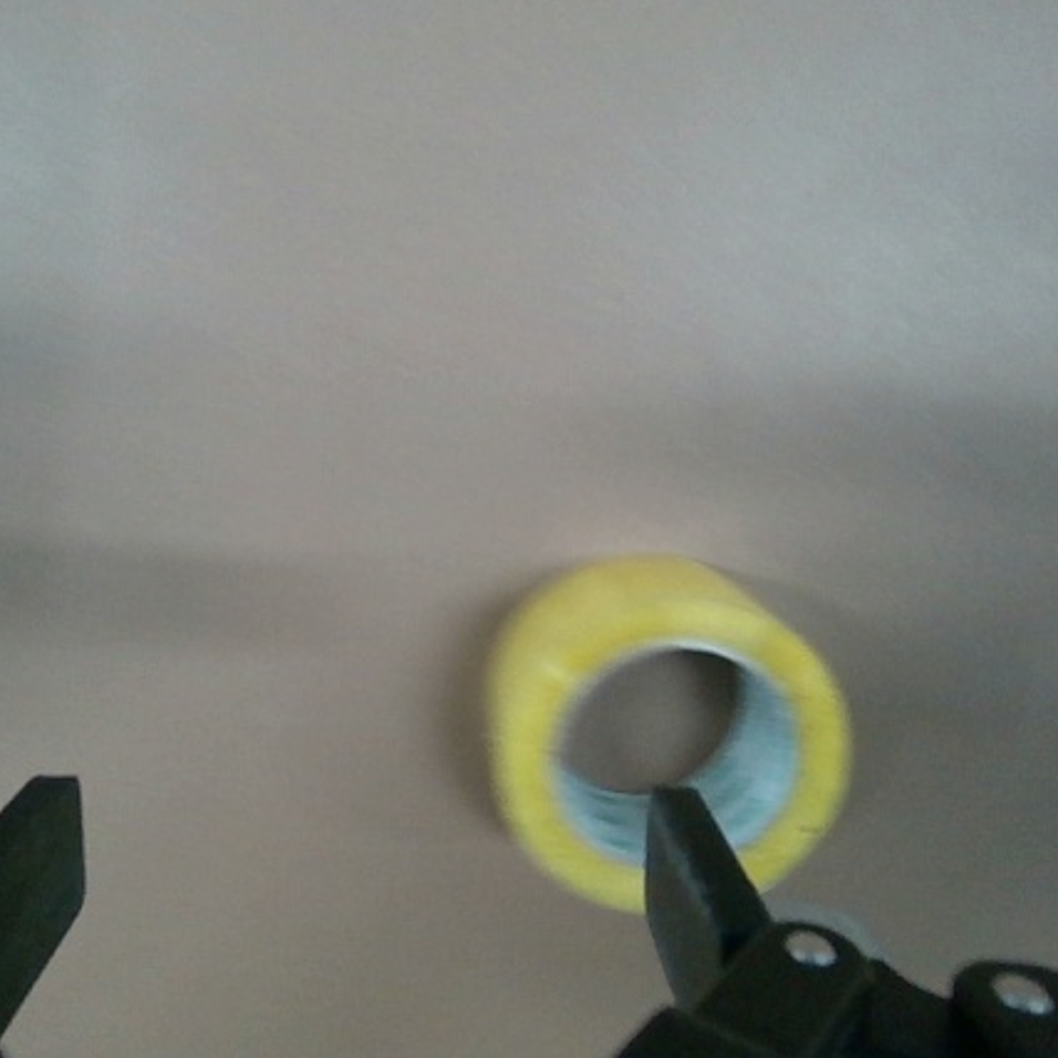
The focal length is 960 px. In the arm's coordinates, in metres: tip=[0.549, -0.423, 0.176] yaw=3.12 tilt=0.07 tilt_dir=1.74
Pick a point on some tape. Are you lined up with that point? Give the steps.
Tape: pixel (774, 784)
Where the gripper would land: (391, 574)
Error right in the picture: about 0.126 m
Error up in the picture: about -0.066 m
Picture right, in the arm's axes = (cos(yaw), sin(yaw)) = (cos(3.12), sin(3.12)) = (-1.000, 0.022)
Picture up, in the arm's axes = (-sin(yaw), cos(yaw)) = (-0.022, -1.000)
Move = error right * picture right + error up * picture up = 0.126 * (-1.000, 0.022) + (-0.066) * (-0.022, -1.000) = (-0.125, 0.069) m
Goal = tip + move = (0.549, -0.423) + (-0.125, 0.069) = (0.424, -0.354) m
Length of the move = sqrt((-0.125)^2 + 0.069^2) = 0.143 m
Lined up (within 0.02 m)? 0.143 >= 0.02, so no
